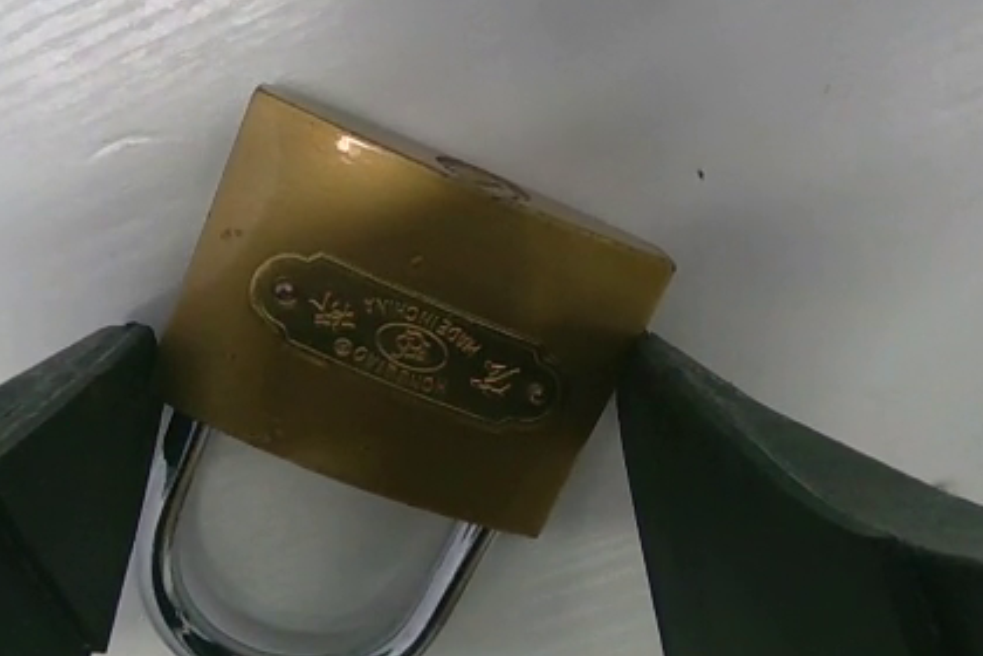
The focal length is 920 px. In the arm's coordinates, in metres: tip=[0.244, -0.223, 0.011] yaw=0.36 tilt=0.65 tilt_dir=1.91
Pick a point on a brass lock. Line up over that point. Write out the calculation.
Brass lock: pixel (399, 322)
Spot straight below the gripper: (389, 342)
Gap right in the image ≈ 0.002 m
Gap up in the image ≈ 0.009 m
Image right, in the arm's axes = (cos(yaw), sin(yaw)) = (cos(0.36), sin(0.36)) = (0.936, 0.352)
Image up, in the arm's axes = (-sin(yaw), cos(yaw)) = (-0.352, 0.936)
Move = gap right · image right + gap up · image up = 0.002 · (0.936, 0.352) + 0.009 · (-0.352, 0.936) = (-0.001, 0.009) m
New position = tip + move = (0.244, -0.223) + (-0.001, 0.009) = (0.243, -0.214) m
Length of the move = √((-0.001)² + 0.009²) = 0.009 m
Lined up already (within 0.02 m)? 0.009 < 0.02, so yes
